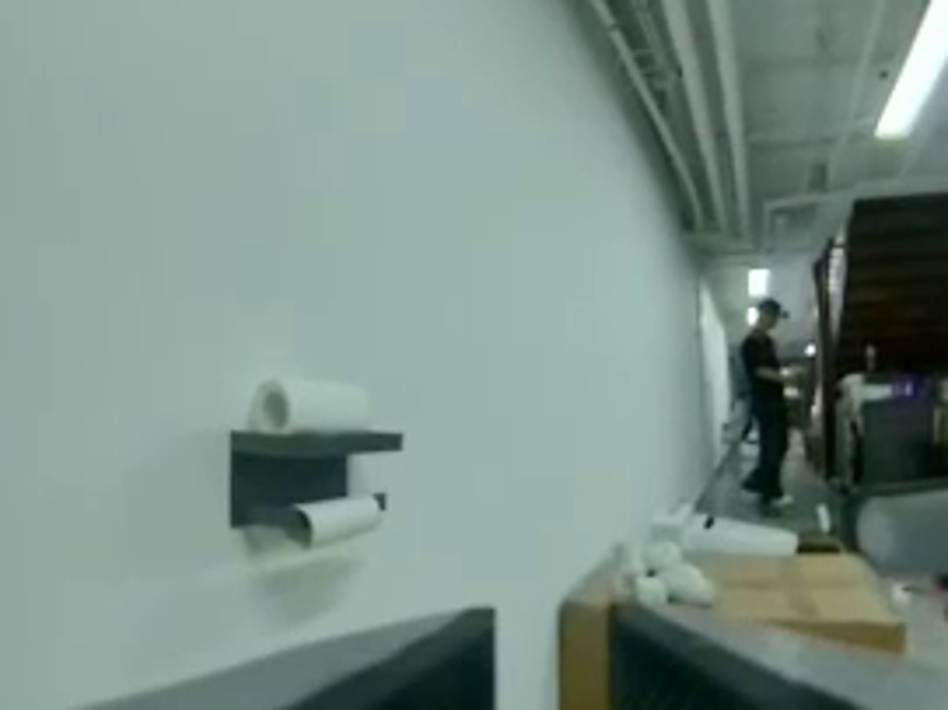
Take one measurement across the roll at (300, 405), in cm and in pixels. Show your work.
Real size ~ 11.2 cm
Opposite edges: (253, 405), (369, 405)
Size in the image = 369 - 253 = 116 px
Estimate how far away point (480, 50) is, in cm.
98.7
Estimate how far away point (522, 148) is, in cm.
117.1
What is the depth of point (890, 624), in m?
0.935
